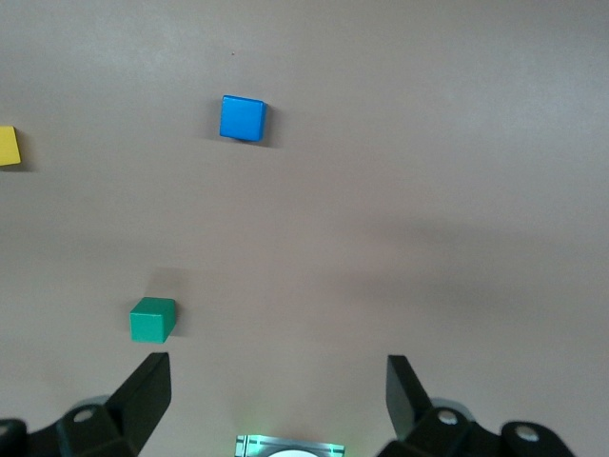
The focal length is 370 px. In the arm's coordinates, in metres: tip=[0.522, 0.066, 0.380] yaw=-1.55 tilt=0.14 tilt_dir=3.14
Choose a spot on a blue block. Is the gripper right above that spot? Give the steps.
Blue block: pixel (242, 119)
Spot straight below the gripper: (297, 203)
Offset right in the picture ≈ -0.065 m
Offset up in the picture ≈ 0.117 m
Picture right, in the arm's axes = (cos(yaw), sin(yaw)) = (cos(-1.55), sin(-1.55)) = (0.021, -1.000)
Picture up, in the arm's axes = (-sin(yaw), cos(yaw)) = (1.000, 0.021)
Move = offset right × picture right + offset up × picture up = -0.065 × (0.021, -1.000) + 0.117 × (1.000, 0.021) = (0.116, 0.067) m
New position = tip + move = (0.522, 0.066) + (0.116, 0.067) = (0.638, 0.133) m
Distance to move = √(0.116² + 0.067²) = 0.134 m
Lined up (within 0.02 m)? 0.134 ≥ 0.02, so no
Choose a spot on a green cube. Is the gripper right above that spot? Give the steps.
Green cube: pixel (153, 316)
Spot straight below the gripper: (297, 203)
Offset right in the picture ≈ -0.212 m
Offset up in the picture ≈ -0.156 m
Picture right, in the arm's axes = (cos(yaw), sin(yaw)) = (cos(-1.55), sin(-1.55)) = (0.021, -1.000)
Picture up, in the arm's axes = (-sin(yaw), cos(yaw)) = (1.000, 0.021)
Move = offset right × picture right + offset up × picture up = -0.212 × (0.021, -1.000) + (-0.156) × (1.000, 0.021) = (-0.160, 0.209) m
New position = tip + move = (0.522, 0.066) + (-0.160, 0.209) = (0.362, 0.275) m
Distance to move = √((-0.160)² + 0.209²) = 0.263 m
Lined up (within 0.02 m)? 0.263 ≥ 0.02, so no
